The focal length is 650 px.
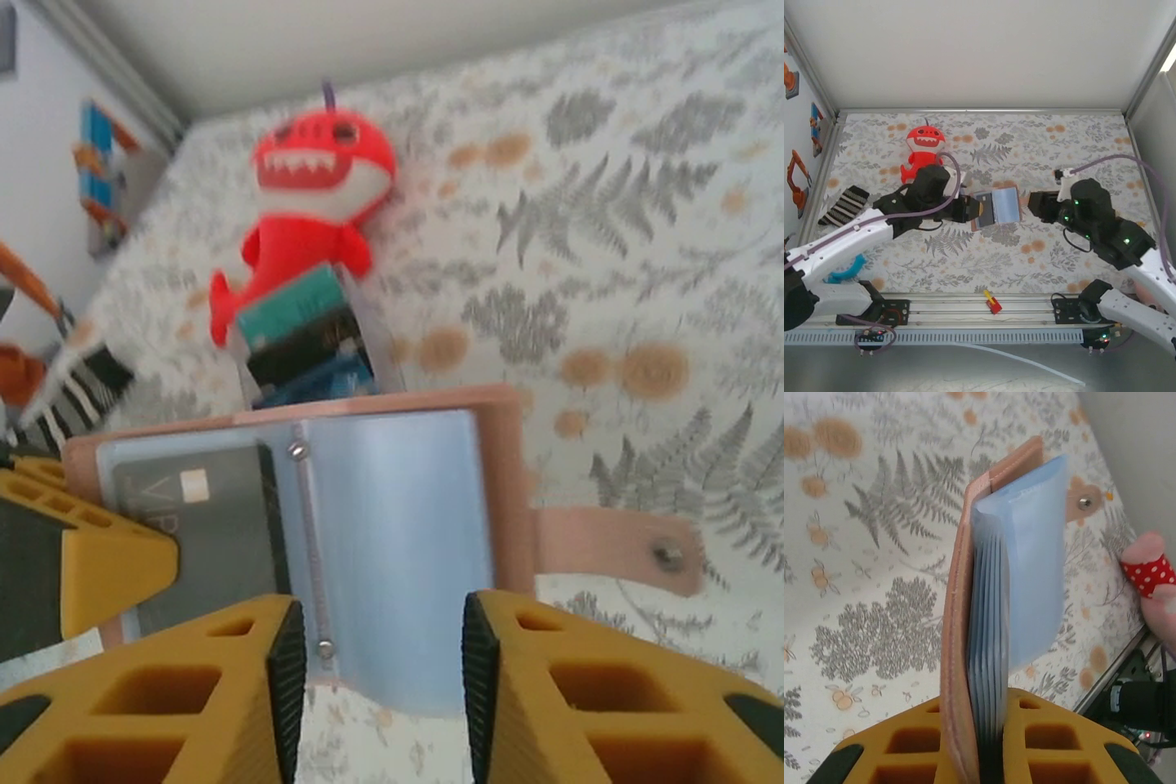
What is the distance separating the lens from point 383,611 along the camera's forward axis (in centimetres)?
20.4

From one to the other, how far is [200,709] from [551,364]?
1.228 feet

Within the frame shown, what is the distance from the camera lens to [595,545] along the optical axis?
0.638 ft

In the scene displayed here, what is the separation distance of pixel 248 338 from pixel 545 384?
22.1 centimetres

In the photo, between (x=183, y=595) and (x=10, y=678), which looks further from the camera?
(x=10, y=678)

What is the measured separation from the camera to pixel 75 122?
808 millimetres

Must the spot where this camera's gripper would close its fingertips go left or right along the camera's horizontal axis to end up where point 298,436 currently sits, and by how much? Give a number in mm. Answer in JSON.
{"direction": "left", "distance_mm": 30}

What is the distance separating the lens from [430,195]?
55.8cm

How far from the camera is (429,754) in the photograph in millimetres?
340

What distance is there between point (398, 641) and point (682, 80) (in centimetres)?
47.7

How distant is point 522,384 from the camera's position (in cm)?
42.4

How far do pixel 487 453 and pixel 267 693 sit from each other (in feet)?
0.445

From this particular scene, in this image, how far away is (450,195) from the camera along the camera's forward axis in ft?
1.794

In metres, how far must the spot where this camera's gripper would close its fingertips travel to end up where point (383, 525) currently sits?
0.108

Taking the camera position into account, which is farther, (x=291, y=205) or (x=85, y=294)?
(x=85, y=294)

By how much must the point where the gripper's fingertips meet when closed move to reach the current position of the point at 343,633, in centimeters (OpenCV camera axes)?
(-1.5, 4.7, 12.2)

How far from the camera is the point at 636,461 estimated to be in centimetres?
36.5

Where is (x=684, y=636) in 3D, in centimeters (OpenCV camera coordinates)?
(14.2, 11.9, 31.3)

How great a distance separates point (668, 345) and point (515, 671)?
0.361 meters

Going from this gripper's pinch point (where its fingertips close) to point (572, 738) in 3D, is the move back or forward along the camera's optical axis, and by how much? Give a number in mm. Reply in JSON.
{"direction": "back", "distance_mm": 36}

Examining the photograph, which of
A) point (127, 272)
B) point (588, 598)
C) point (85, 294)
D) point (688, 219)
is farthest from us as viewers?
point (85, 294)

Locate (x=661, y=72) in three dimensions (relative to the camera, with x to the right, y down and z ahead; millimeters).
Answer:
(209, -249, 501)

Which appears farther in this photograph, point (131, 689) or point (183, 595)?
point (183, 595)

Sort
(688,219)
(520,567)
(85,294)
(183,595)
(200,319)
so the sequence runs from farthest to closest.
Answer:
(85,294), (200,319), (688,219), (183,595), (520,567)

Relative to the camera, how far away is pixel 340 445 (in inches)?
8.17

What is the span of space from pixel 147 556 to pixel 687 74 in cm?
50.7

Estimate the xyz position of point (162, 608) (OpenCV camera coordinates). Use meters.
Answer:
(-0.080, 0.075, 0.221)
